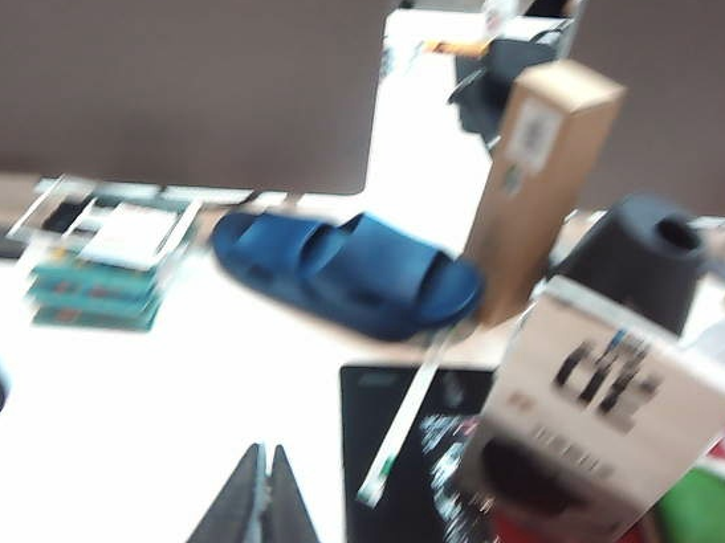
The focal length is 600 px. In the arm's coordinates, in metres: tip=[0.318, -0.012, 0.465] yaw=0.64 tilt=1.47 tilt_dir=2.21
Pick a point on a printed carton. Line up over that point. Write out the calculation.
Printed carton: at (601, 419)
Where the gripper would land: below the image
Offset right in the image ≈ 0.197 m
Offset up in the image ≈ 0.185 m
Image right, in the arm's axes = (cos(yaw), sin(yaw)) = (cos(0.64), sin(0.64)) = (0.802, 0.597)
Image up, in the arm's axes = (-sin(yaw), cos(yaw)) = (-0.597, 0.802)
Move = offset right × image right + offset up × image up = 0.197 × (0.802, 0.597) + 0.185 × (-0.597, 0.802) = (0.048, 0.266) m
New position = tip + move = (0.318, -0.012) + (0.048, 0.266) = (0.366, 0.254) m
Distance to move = √(0.048² + 0.266²) = 0.270 m
Lined up to begin with (within 0.02 m)? 0.270 ≥ 0.02, so no
